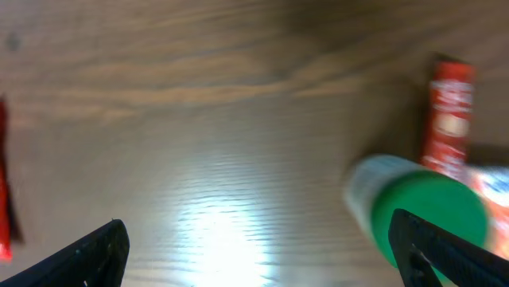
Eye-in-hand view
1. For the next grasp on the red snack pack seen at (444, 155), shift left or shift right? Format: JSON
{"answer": "right"}
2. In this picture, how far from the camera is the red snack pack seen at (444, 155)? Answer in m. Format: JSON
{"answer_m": 0.209}
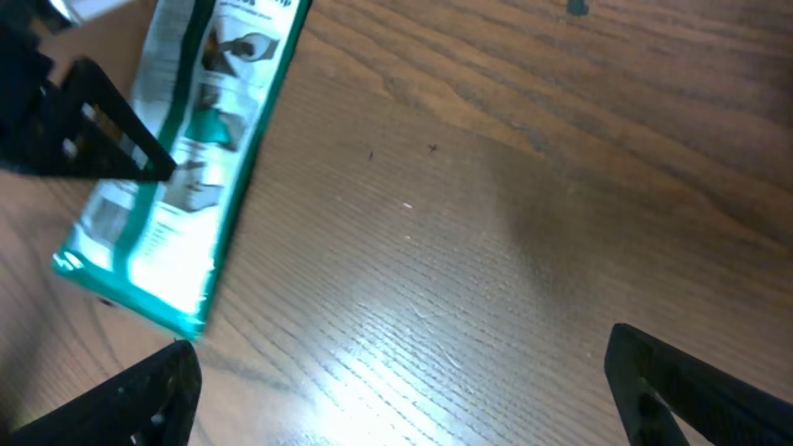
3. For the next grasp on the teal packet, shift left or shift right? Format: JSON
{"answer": "left"}
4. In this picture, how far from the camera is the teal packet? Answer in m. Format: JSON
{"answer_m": 0.286}
